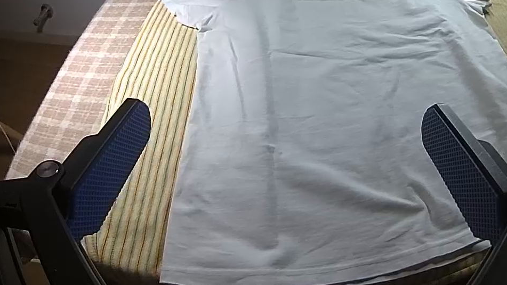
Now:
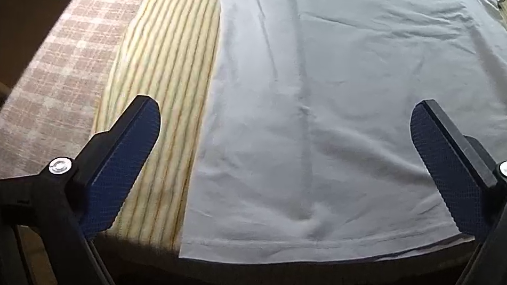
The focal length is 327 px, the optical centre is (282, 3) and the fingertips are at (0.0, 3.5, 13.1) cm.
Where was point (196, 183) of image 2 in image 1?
[173, 219]
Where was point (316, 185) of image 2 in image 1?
[281, 218]
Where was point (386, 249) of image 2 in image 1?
[349, 276]
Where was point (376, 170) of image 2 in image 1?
[341, 201]
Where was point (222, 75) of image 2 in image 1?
[197, 119]
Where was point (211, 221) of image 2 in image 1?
[185, 251]
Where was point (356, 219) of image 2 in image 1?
[319, 248]
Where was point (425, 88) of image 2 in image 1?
[397, 114]
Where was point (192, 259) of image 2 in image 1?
[170, 283]
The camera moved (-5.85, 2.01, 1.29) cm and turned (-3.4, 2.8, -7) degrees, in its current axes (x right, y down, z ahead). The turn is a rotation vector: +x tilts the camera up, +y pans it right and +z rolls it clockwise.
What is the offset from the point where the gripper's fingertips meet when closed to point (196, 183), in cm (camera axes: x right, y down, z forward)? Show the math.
Same point in image 1: (173, 219)
Lens distortion: too large to triangulate
Depth ≈ 21.3 cm
Right of the camera ≈ -6.5 cm
Down from the camera ≈ 13.6 cm
From the fingertips = (right, down, depth) - fingertips = (-6.5, 13.6, 21.3) - (0.0, 3.5, 13.1) = (-6.5, 10.1, 8.2) cm
Between the fingers? no
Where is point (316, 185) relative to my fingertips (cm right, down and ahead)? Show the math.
Same point in image 1: (281, 218)
Lens distortion: too large to triangulate
Depth ≈ 22.1 cm
Right of the camera ≈ 2.6 cm
Down from the camera ≈ 13.9 cm
From the fingertips = (right, down, depth) - fingertips = (2.6, 13.9, 22.1) - (0.0, 3.5, 13.1) = (2.6, 10.4, 9.0) cm
Between the fingers? no
